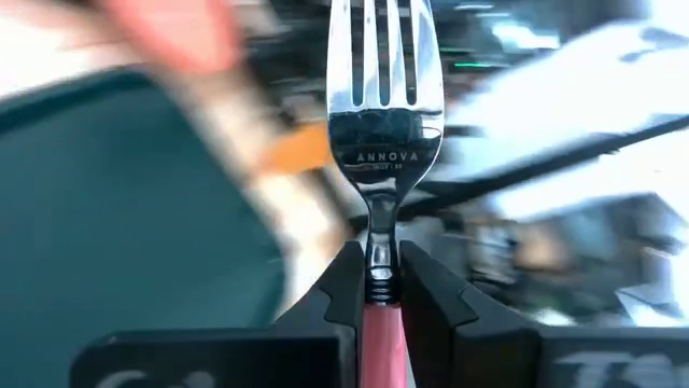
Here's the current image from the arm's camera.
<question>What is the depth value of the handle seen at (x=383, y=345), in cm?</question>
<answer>9.3 cm</answer>
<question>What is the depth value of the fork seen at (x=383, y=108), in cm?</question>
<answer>9.7 cm</answer>
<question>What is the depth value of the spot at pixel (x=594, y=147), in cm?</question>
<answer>61.6 cm</answer>
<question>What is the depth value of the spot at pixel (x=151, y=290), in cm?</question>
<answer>35.2 cm</answer>
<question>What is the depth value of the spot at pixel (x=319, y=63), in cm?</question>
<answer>62.3 cm</answer>
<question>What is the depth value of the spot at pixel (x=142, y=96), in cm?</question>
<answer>42.1 cm</answer>
